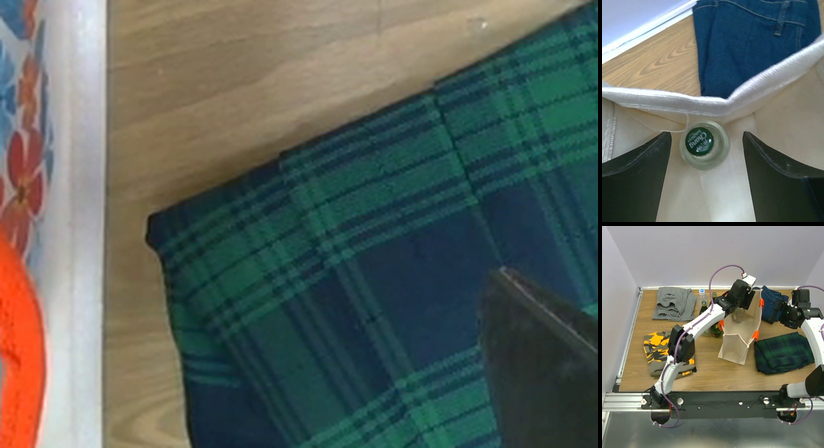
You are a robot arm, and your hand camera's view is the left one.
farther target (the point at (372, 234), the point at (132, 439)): point at (132, 439)
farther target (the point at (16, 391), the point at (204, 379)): point at (204, 379)
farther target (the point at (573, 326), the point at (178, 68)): point at (178, 68)
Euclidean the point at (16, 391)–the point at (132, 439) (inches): 5.7
